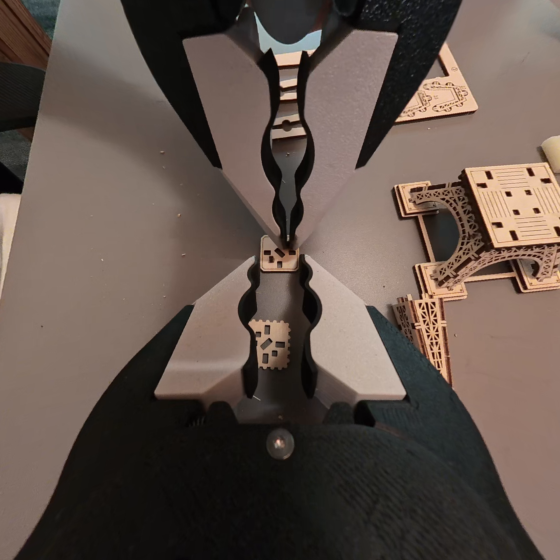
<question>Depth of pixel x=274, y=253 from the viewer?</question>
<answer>about 6.1 inches</answer>
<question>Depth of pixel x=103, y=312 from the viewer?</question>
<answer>about 5.9 inches</answer>
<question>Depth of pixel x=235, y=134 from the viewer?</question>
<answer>about 3.5 inches</answer>
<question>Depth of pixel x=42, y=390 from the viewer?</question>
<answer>about 5.4 inches</answer>
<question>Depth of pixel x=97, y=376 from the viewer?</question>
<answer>about 5.4 inches</answer>
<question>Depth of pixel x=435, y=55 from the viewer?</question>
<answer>about 2.7 inches</answer>
